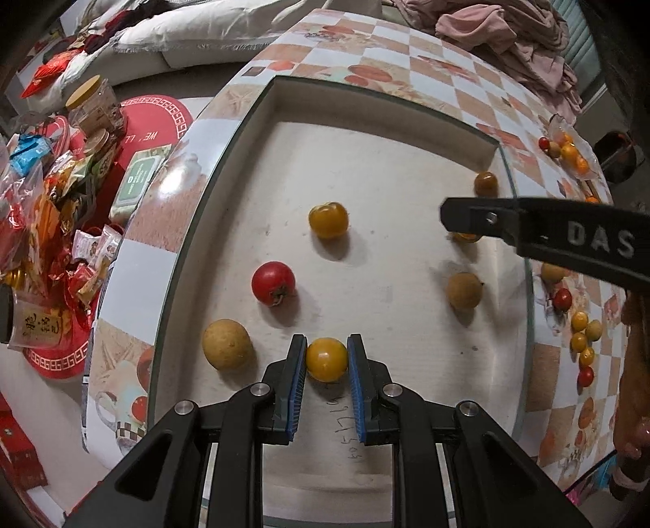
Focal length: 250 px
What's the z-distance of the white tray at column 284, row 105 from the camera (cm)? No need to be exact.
18 cm.

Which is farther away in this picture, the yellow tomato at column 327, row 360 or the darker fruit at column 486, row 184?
The darker fruit.

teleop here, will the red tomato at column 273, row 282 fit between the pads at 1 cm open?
No.

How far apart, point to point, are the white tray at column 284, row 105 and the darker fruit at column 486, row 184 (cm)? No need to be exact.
18 cm.

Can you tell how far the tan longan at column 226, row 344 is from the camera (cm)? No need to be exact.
11 cm.

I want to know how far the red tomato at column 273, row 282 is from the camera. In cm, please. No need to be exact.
12 cm.

